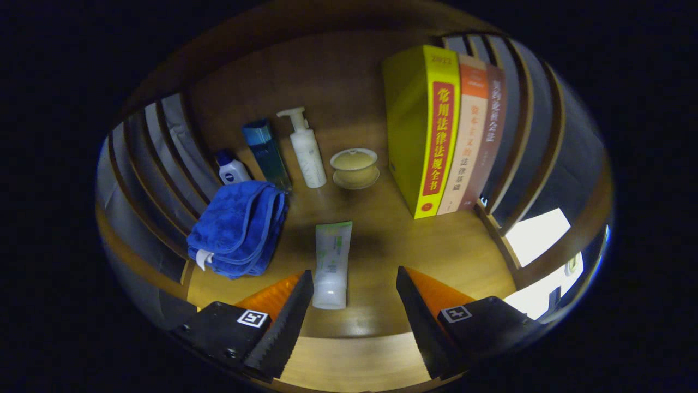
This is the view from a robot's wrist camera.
the point at [241, 210] camera depth ... 240 millimeters
real distance the point at [241, 210] to the point at [264, 295] ... 194 millimeters
estimated 3D distance, the point at [420, 219] to the point at [414, 184] ... 80 millimeters
viewer distance to the point at [419, 224] ... 296 millimeters
camera-to-point at [406, 130] distance ... 238 millimeters
the point at [420, 219] depth from viewpoint ... 303 millimeters
the point at [414, 184] distance from lens ... 268 millimeters
